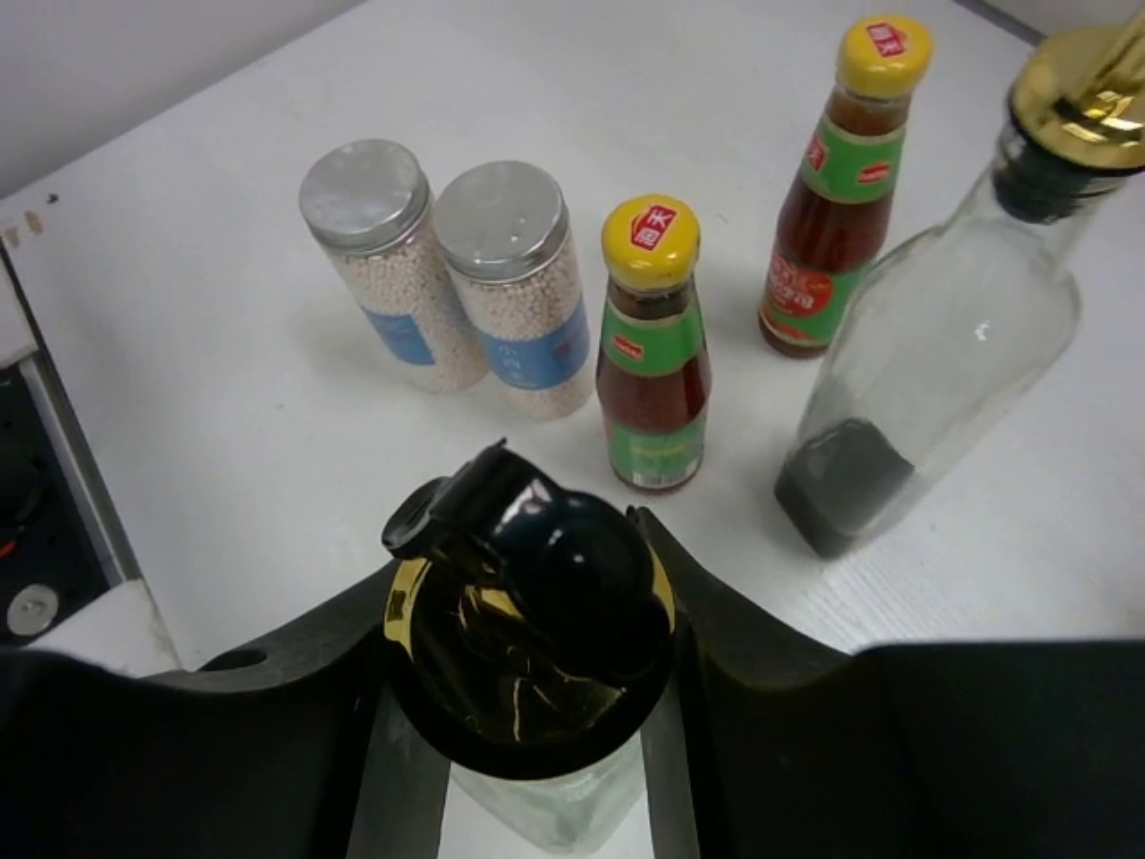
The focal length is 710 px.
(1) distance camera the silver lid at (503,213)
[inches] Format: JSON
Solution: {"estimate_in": 11.8}
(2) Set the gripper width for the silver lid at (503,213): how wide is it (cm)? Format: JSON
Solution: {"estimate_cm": 5.6}
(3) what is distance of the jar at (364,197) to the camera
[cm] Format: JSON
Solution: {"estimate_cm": 31.4}
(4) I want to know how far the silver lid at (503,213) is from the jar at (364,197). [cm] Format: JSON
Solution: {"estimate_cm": 6.6}
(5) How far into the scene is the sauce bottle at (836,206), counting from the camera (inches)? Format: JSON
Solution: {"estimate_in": 12.3}
